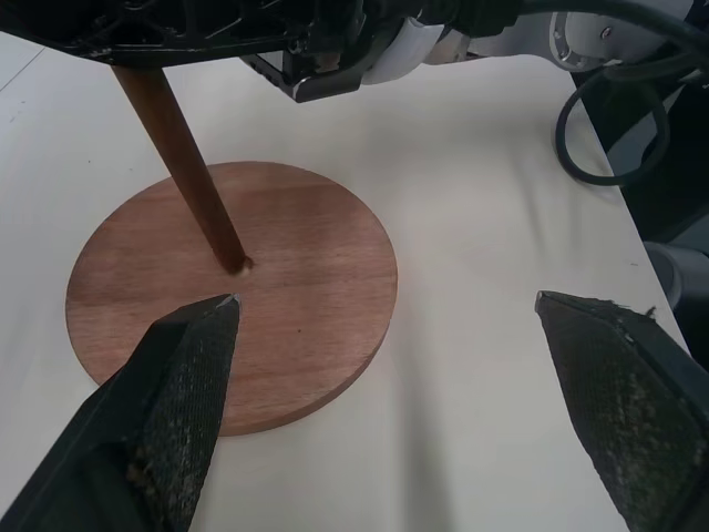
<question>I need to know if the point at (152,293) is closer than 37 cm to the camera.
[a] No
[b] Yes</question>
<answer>b</answer>
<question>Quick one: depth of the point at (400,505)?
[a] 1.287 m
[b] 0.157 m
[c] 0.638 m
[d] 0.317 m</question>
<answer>b</answer>
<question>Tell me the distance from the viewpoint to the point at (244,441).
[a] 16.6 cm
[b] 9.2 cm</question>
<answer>a</answer>
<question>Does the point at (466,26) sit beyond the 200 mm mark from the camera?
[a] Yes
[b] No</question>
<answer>b</answer>
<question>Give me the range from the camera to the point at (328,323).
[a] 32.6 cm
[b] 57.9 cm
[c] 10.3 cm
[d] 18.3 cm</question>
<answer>d</answer>
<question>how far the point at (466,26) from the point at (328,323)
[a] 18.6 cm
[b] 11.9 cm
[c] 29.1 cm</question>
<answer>b</answer>
